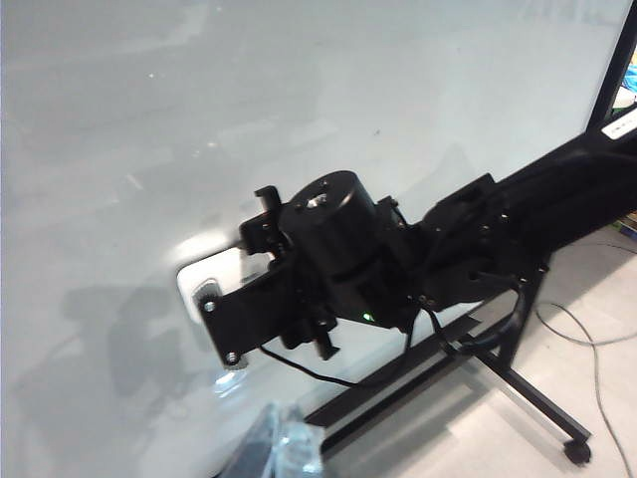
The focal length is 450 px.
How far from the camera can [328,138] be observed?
0.476 meters

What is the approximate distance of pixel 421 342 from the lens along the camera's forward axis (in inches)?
34.91

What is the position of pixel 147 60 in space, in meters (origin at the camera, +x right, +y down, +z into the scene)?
(-0.131, -0.131, 0.331)

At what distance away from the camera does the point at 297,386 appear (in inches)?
26.67

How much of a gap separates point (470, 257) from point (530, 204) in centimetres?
4.6

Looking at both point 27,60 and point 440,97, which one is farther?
point 440,97

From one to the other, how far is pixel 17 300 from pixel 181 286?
13.5 cm

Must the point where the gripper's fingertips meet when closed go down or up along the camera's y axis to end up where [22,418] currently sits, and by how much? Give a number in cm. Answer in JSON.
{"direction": "down", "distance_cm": 12.6}

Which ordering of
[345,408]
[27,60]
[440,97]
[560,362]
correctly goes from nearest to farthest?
[27,60]
[440,97]
[345,408]
[560,362]

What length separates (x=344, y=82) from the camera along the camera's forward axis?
453 millimetres

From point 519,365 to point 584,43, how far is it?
1.051 meters

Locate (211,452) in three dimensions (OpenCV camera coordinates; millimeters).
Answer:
(-158, 291, 622)

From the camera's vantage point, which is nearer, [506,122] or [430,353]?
[506,122]

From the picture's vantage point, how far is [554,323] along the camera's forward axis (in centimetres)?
159.5

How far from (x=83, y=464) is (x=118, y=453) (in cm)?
3.7

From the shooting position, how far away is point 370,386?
2.595 feet

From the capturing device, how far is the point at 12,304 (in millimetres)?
359

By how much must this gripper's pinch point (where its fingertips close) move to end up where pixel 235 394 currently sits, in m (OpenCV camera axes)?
(-0.110, 0.164, 0.497)

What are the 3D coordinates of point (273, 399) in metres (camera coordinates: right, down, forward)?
(-0.078, 0.230, 0.653)

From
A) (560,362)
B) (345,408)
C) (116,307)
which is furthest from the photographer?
(560,362)

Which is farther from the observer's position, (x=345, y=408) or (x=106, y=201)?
(x=345, y=408)

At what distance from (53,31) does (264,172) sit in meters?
0.205

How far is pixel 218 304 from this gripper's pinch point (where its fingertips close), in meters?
0.249

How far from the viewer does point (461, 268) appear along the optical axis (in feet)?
0.935

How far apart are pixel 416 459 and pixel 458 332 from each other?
1.462 ft

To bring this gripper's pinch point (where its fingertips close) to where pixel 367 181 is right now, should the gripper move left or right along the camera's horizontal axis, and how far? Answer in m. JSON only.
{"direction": "right", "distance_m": 0.059}

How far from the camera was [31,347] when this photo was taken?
38.7 centimetres
